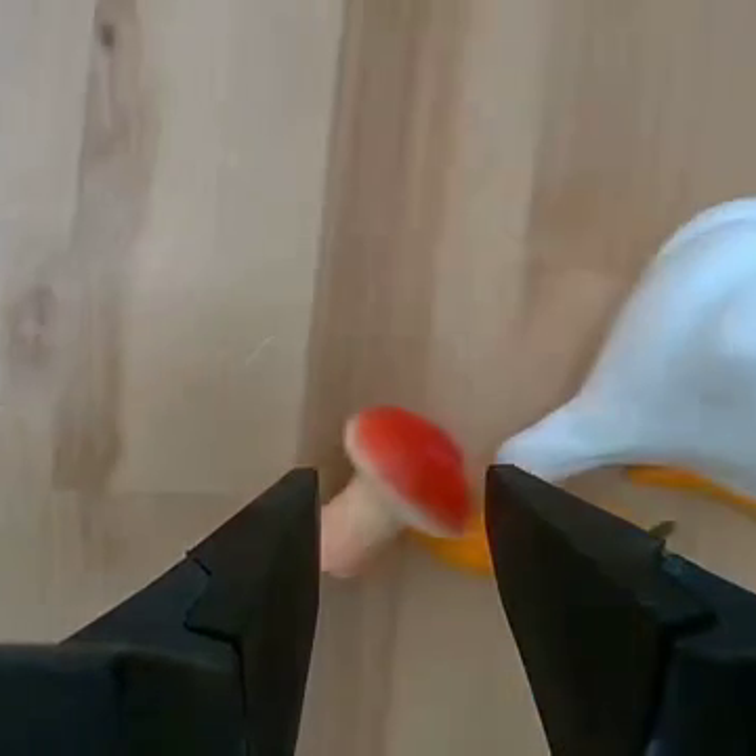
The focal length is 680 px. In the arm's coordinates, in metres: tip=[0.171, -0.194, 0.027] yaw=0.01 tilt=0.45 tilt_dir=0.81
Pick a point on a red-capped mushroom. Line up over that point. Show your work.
Red-capped mushroom: at (397, 479)
Where the gripper would land: (366, 488)
Gap right in the image: about 0.004 m
Gap up in the image: about 0.002 m
Image right, in the arm's axes = (cos(yaw), sin(yaw)) = (cos(0.01), sin(0.01)) = (1.000, 0.010)
Image up, in the arm's axes = (-sin(yaw), cos(yaw)) = (-0.010, 1.000)
Move = gap right * image right + gap up * image up = 0.004 * (1.000, 0.010) + 0.002 * (-0.010, 1.000) = (0.004, 0.002) m
Target = tip + move = (0.171, -0.194) + (0.004, 0.002) = (0.175, -0.192) m
Length of the move = sqrt(0.004^2 + 0.002^2) = 0.004 m
Lined up to begin with (within 0.02 m)? 0.004 < 0.02, so yes
